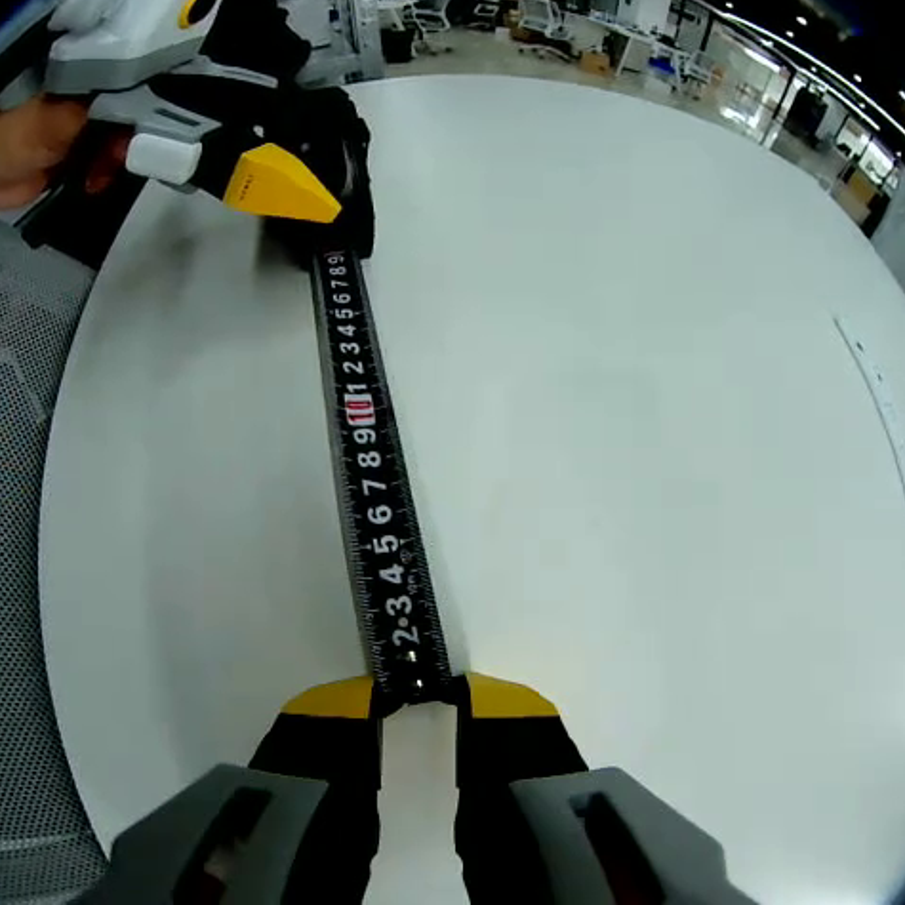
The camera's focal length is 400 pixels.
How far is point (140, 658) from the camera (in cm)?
12.7
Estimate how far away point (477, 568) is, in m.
0.14
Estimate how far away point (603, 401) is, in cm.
15.2
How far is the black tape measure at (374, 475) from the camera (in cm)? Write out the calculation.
True span ≈ 2.2 cm
Edges: (338, 484), (405, 469)
Apparent span = sqrt((405 - 338)^2 + (484 - 469)^2) = 69 px
Depth = focal length * true span / apparent span = 400 * 2.2 / 69 = 12.8 cm
